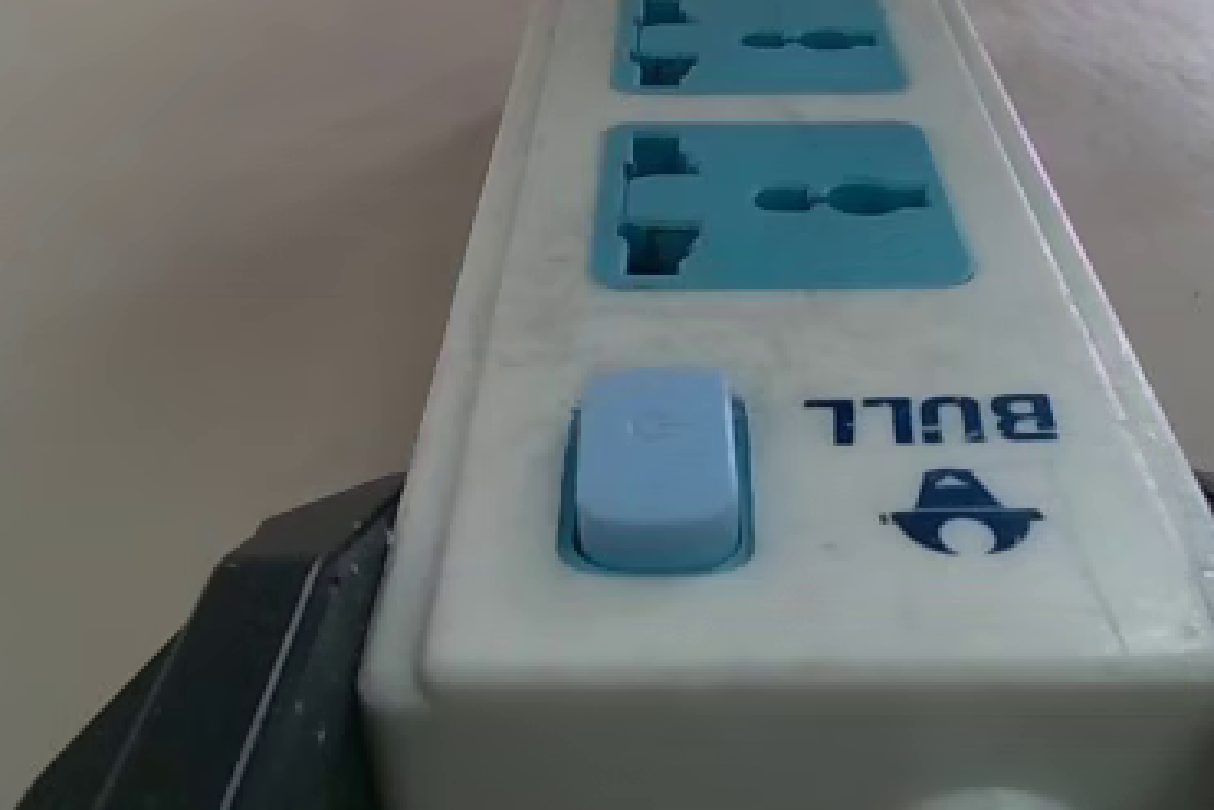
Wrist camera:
**Is the gripper opening of 0.03 meters too narrow to fit around the blue switch? Answer yes or no.**
No.

**Could you work out how the blue switch at <654, 444> must move to reach the power strip at <815, 591>, in terms of the camera's left/right, up/down and forward/back? (Unit: meters)**
0.010 meters to the right / 0.009 meters down / 0.005 meters back.

